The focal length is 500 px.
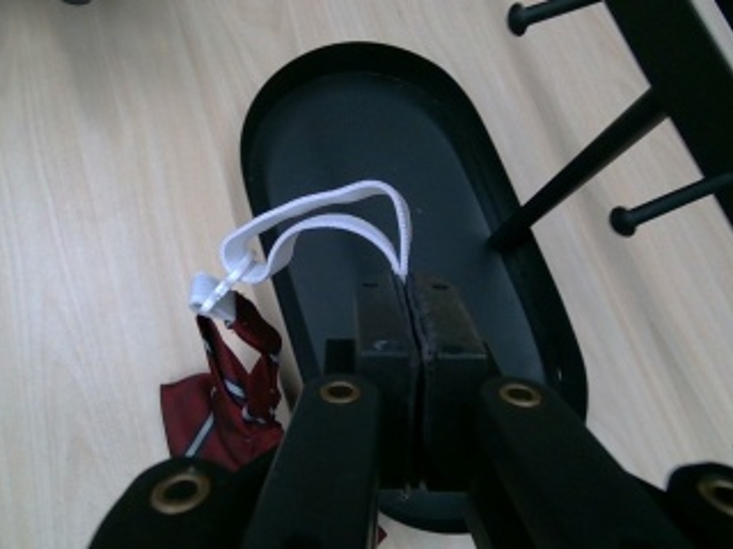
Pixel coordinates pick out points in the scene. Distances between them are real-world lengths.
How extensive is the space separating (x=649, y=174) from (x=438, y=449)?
354 mm

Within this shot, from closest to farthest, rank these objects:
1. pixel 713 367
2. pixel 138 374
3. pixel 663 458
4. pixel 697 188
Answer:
1. pixel 697 188
2. pixel 138 374
3. pixel 663 458
4. pixel 713 367

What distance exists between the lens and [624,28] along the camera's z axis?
0.534 feet

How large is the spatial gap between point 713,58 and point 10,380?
347 mm

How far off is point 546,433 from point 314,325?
0.796 ft

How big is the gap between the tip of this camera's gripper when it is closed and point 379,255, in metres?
0.205

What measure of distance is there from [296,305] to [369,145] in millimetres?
120

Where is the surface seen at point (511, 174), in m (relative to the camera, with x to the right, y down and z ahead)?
(0.100, -0.069, 0.346)

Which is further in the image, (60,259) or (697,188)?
(60,259)

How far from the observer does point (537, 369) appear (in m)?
0.310

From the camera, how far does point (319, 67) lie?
0.334 meters

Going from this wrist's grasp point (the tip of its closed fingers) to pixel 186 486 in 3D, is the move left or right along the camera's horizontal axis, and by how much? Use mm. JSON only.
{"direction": "left", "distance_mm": 26}

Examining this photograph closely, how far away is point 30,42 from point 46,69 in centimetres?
2.5

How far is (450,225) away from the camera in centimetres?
32.6

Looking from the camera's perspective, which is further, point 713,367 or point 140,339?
point 713,367

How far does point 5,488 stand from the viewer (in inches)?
10.19

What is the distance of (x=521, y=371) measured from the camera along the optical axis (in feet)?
1.011

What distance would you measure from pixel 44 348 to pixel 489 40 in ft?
1.193

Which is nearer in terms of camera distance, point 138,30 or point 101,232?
point 101,232

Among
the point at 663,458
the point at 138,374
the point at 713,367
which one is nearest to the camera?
the point at 138,374

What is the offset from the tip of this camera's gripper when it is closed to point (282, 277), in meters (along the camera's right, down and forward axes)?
(-0.056, -0.006, 0.187)

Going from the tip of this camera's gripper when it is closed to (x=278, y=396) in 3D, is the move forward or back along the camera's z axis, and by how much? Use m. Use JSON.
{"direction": "forward", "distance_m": 0.170}

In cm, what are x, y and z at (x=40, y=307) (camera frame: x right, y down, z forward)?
(-19.3, 2.0, 28.5)

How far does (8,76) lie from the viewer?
0.319 metres

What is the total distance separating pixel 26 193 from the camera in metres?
0.300

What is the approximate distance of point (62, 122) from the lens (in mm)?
315

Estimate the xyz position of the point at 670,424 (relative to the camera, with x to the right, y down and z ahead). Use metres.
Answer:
(0.189, 0.094, 0.315)
